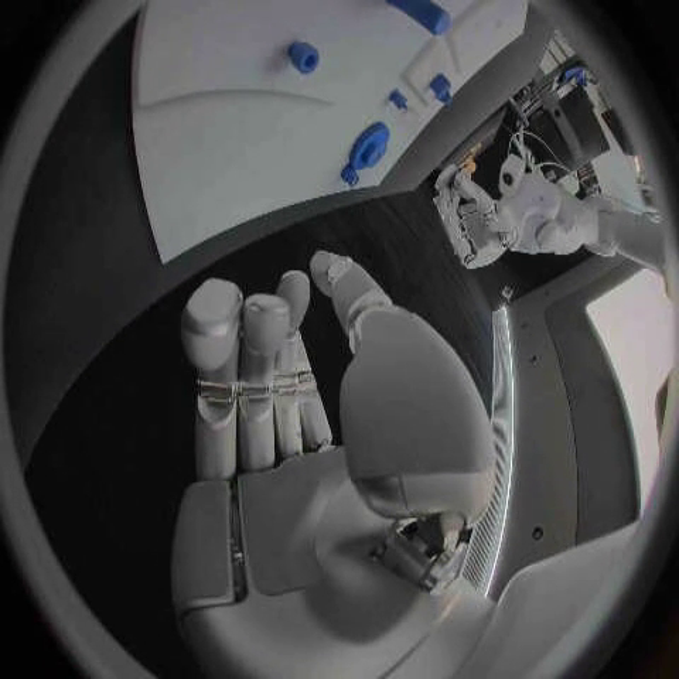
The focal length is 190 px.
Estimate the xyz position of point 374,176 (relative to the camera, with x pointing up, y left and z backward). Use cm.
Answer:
(24.6, -7.3, -30.3)

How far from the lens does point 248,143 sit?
0.099 metres

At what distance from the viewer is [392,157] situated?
0.920 ft

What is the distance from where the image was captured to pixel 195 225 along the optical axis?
12.0cm

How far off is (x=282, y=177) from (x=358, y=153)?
0.330 feet

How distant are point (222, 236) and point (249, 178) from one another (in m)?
0.070

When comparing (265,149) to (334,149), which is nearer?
(265,149)

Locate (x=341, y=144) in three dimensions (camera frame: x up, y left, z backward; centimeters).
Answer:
(17.4, -0.7, -17.0)

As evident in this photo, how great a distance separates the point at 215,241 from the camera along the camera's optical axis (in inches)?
6.66

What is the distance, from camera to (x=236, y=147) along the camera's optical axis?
9.5cm

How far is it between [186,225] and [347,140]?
0.584 feet

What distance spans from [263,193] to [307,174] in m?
0.056

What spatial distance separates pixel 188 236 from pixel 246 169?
6.6 centimetres

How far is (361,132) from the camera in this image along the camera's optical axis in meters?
0.168

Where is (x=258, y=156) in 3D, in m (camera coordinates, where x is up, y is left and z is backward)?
(0.115, 0.061, -0.115)

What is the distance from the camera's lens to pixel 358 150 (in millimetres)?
183

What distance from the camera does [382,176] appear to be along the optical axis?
328 mm

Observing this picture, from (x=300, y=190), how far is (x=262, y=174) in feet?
0.225

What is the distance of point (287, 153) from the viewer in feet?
0.441
